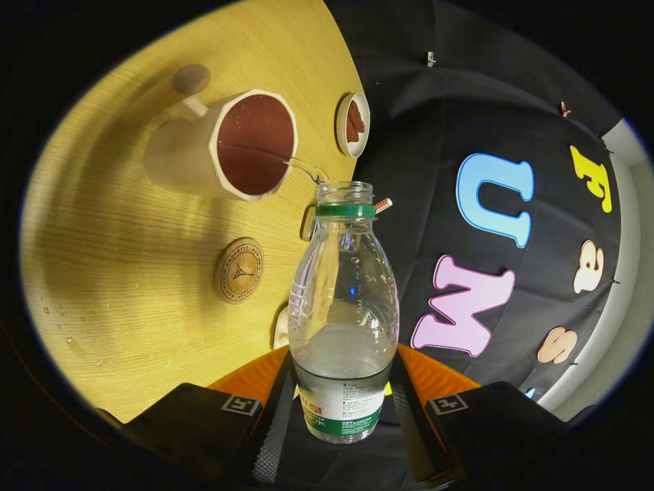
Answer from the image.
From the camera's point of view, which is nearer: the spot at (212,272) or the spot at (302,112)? spot at (212,272)
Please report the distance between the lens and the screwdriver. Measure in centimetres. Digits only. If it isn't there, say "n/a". n/a
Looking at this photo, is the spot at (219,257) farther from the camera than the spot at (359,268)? Yep
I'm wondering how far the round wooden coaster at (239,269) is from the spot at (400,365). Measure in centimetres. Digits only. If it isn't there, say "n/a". 22.3
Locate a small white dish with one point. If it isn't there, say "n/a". (353,124)
